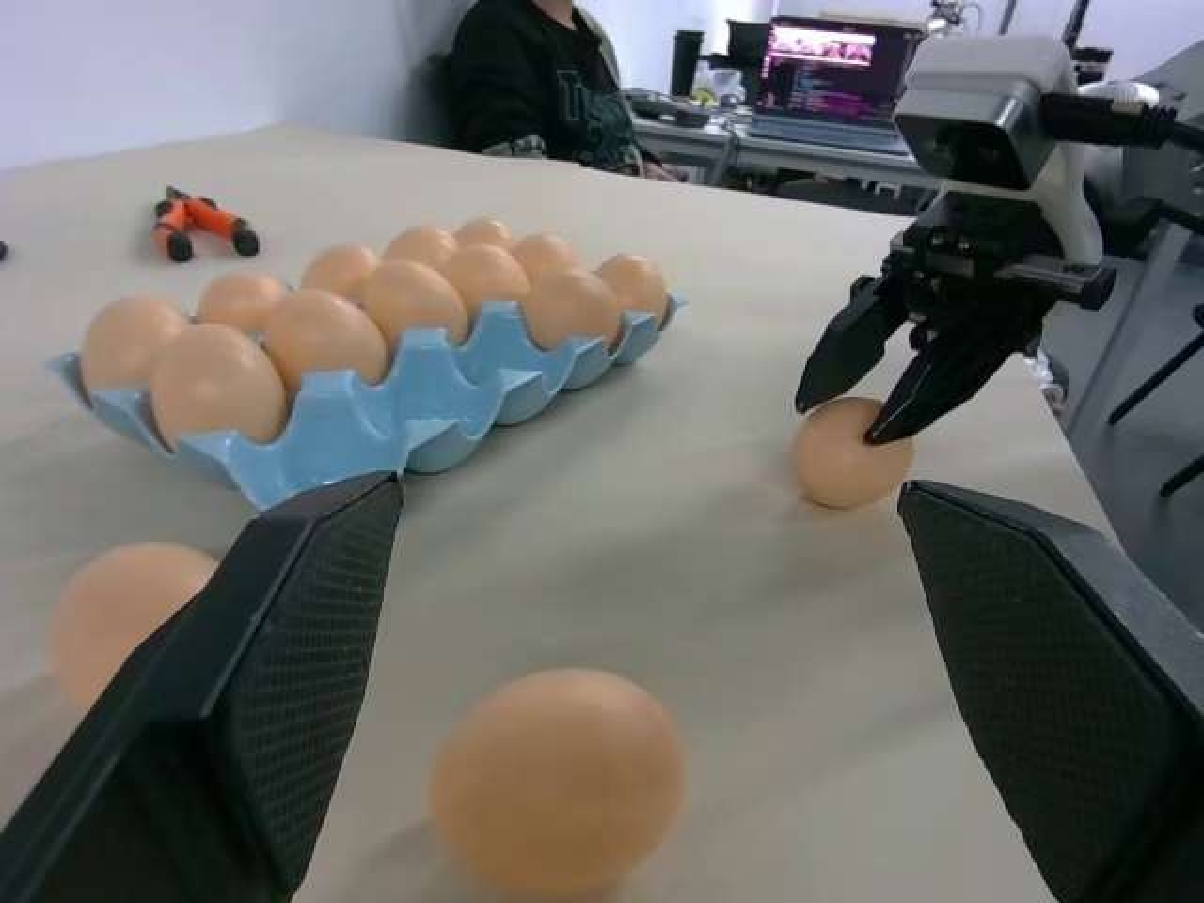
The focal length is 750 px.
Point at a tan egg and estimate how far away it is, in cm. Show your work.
Location: (557, 781)
Edges: (473, 870), (649, 694)
Size in the image = √((649 - 473)² + (870 - 694)²) = 249 px
Real size ≈ 4.7 cm
Distance = focal length · real size / size in the image = 750 · 4.7 / 249 = 14.2 cm
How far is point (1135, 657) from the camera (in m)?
0.06
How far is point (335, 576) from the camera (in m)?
0.08
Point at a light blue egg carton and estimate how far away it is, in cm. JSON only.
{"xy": [420, 422], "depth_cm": 25.5}
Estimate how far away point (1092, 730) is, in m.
0.07
